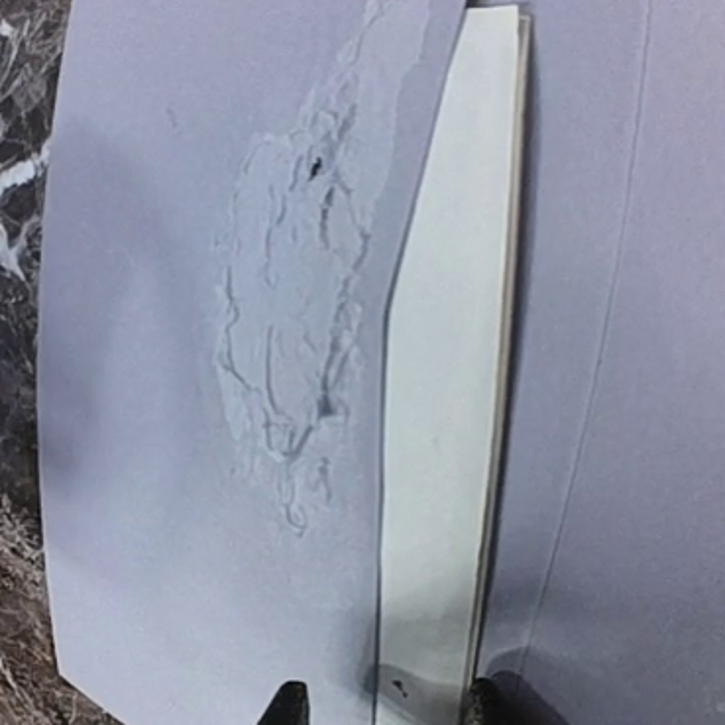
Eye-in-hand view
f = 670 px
If you cut out the letter and the envelope and pasted them in a row keeping their left-to-right order, which would be leftmost, the letter or the envelope? Answer in JSON.
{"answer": "the envelope"}
If the photo were rotated 90 degrees clockwise, would the letter appear below or above the envelope? Answer in JSON.
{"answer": "below"}
Suppose the image is mirrored top-to-bottom; is the letter then positioned lower in it than the envelope? Answer in JSON.
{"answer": "no"}
In OpenGL-style texture coordinates with v = 0 at the bottom of the image, which has the greater v, the envelope or the letter? Answer in JSON.
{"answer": "the envelope"}
